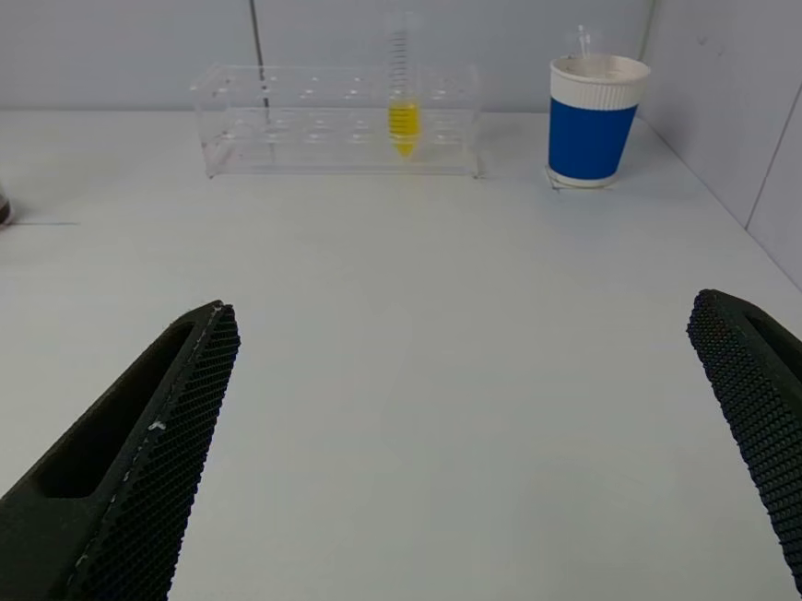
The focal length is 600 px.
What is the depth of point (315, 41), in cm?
62.0
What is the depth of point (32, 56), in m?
0.628
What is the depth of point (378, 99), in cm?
65.6
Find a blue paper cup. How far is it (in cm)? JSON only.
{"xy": [599, 81], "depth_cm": 44.1}
